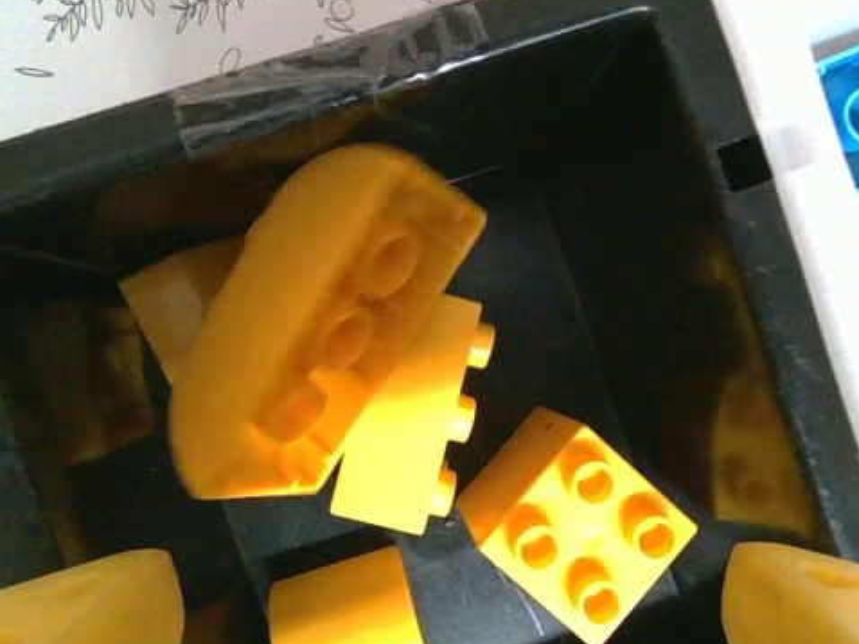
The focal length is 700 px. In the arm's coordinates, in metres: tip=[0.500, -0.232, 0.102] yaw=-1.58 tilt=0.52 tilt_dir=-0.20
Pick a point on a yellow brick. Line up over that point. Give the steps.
Yellow brick: pixel (561, 511)
Spot straight below the gripper: (424, 511)
Gap right in the image ≈ 0.027 m
Gap up in the image ≈ -0.001 m
Image right, in the arm's axes = (cos(yaw), sin(yaw)) = (cos(-1.58), sin(-1.58)) = (-0.009, -1.000)
Image up, in the arm's axes = (-sin(yaw), cos(yaw)) = (1.000, -0.009)
Move = gap right × image right + gap up × image up = 0.027 × (-0.009, -1.000) + (-0.001) × (1.000, -0.009) = (-0.001, -0.027) m
New position = tip + move = (0.500, -0.232) + (-0.001, -0.027) = (0.499, -0.259) m
Distance to move = √((-0.001)² + (-0.027)²) = 0.027 m
Already lined up (within 0.02 m)? 0.027 ≥ 0.02, so no
